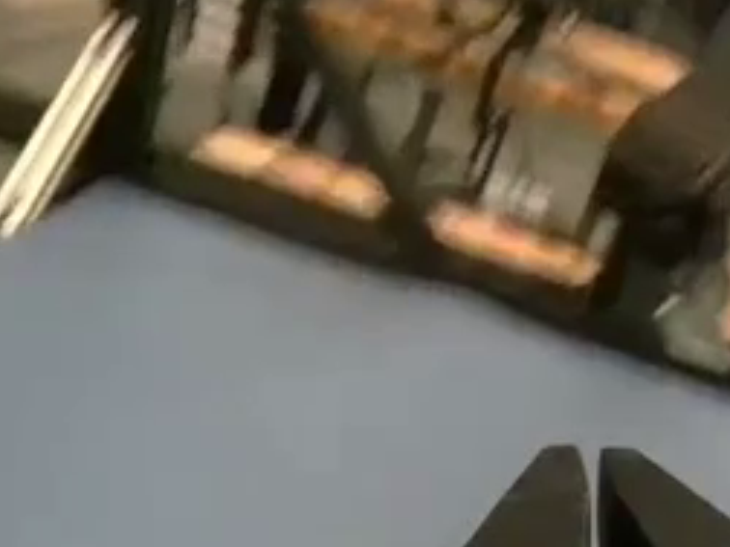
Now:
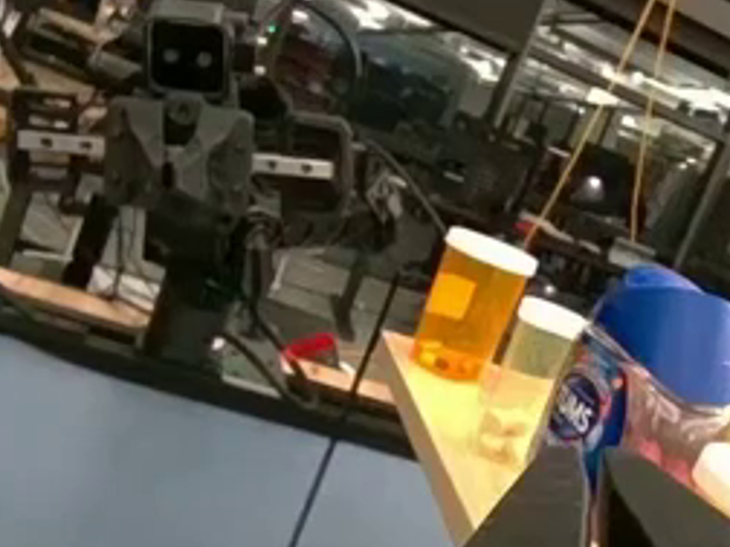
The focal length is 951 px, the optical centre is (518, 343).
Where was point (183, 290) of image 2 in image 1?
[639, 246]
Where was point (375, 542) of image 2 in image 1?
out of view
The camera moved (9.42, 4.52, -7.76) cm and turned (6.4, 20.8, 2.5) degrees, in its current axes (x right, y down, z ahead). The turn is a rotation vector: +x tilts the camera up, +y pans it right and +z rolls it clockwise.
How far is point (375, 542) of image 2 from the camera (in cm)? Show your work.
In image 1: out of view, so can't triangulate
Depth ≈ 60.9 cm
